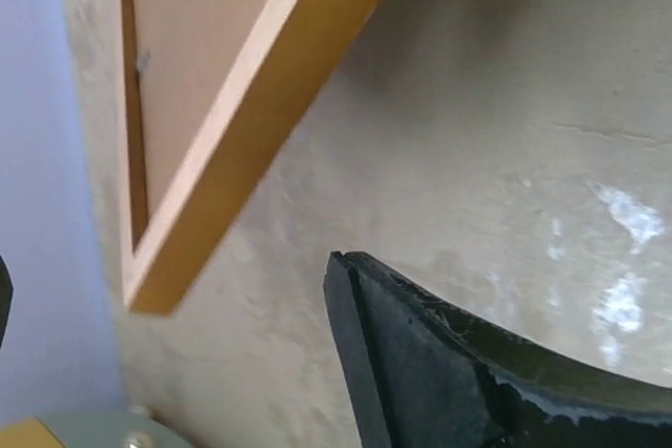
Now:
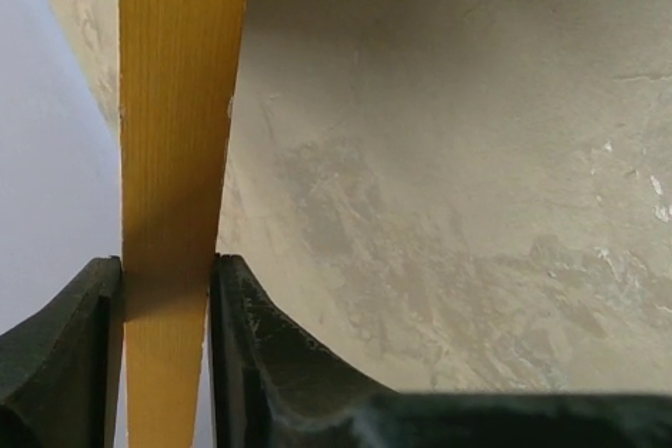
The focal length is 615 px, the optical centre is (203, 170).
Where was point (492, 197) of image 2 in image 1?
[414, 207]
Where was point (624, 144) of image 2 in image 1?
[541, 184]
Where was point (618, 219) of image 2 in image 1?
[515, 249]
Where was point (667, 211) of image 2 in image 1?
[557, 252]
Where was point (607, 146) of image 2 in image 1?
[526, 182]
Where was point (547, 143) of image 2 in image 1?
[477, 168]
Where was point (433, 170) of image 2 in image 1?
[369, 170]
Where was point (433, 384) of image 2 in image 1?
[305, 371]
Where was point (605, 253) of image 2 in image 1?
[495, 278]
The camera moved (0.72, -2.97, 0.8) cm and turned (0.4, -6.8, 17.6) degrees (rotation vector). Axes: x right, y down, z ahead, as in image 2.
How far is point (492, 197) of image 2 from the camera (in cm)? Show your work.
Same point in image 1: (414, 207)
Lens distortion: small
With the camera's turn undone = (414, 207) rotated by (-0.4, 6.8, -17.6) degrees = (500, 133)
Shift in y = 133 − 197 = -64 px
Pixels from centre = 133 − 170 = -37 px
Depth = (focal length × move down − pixels from centre × move ahead) / shift = (615 × (-2.97) − (-37) × 0.8) / (-64) = (-1826.55 − (-29.6)) / (-64) = -1796.95 / (-64) = 28.1 cm
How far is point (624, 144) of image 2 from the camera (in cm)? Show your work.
Same point in image 1: (541, 184)
Lens distortion: small
With the camera's turn undone = (541, 184) rotated by (-0.4, 6.8, -17.6) degrees = (630, 67)
Shift in y = 67 − 144 = -77 px
Pixels from centre = 67 − 170 = -103 px
Depth = (focal length × move down − pixels from centre × move ahead) / shift = (615 × (-2.97) − (-103) × 0.8) / (-77) = (-1826.55 − (-82.4)) / (-77) = -1744.15 / (-77) = 22.7 cm
